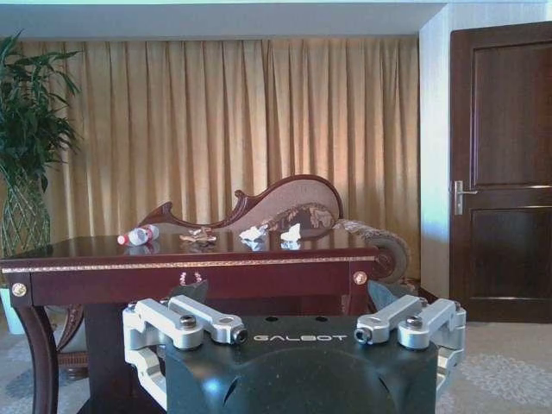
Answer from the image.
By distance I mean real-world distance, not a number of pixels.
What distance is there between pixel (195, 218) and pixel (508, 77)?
About 268.2 centimeters
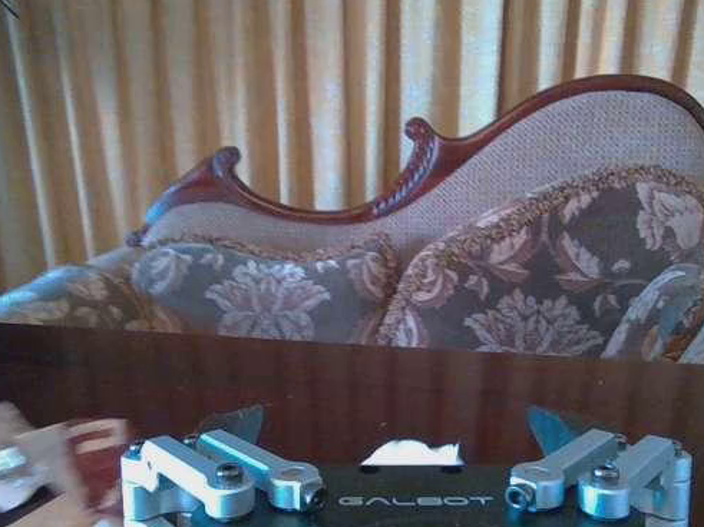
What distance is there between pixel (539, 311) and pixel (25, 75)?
About 217.8 centimeters
